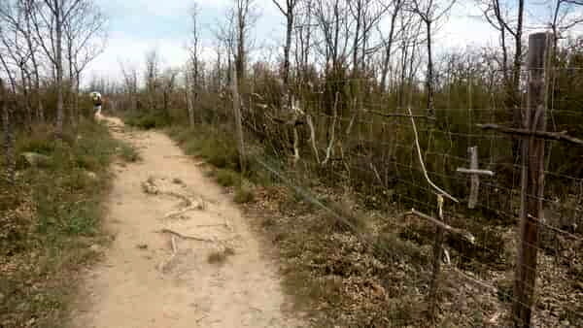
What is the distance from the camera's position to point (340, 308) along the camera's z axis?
2.61 m

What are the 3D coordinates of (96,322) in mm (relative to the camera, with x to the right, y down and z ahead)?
(-1346, 1098, 2496)

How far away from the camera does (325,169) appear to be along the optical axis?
15.6ft

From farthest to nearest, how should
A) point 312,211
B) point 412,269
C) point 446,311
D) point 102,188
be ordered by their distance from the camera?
1. point 102,188
2. point 312,211
3. point 412,269
4. point 446,311

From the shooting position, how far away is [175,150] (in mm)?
8875

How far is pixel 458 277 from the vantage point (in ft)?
9.36

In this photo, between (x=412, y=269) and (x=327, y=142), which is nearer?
(x=412, y=269)

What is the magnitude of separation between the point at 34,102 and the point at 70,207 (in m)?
6.48

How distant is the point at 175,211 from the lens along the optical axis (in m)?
4.71

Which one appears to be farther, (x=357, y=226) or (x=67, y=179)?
(x=67, y=179)

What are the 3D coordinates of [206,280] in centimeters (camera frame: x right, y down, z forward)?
(-73, 100, 309)

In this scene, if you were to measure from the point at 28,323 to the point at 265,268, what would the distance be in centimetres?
179

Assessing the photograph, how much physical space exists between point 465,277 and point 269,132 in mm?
3993

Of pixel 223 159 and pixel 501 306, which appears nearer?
pixel 501 306

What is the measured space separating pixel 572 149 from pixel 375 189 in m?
2.22

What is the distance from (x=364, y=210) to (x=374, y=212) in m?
0.12

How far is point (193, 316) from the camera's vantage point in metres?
2.59

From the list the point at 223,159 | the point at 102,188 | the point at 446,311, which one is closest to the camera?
the point at 446,311

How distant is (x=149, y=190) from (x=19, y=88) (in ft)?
18.6

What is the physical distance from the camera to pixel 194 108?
1239 cm

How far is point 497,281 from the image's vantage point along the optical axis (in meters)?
2.99

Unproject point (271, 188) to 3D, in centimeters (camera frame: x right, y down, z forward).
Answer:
(-29, 36, 520)

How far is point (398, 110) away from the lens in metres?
4.55
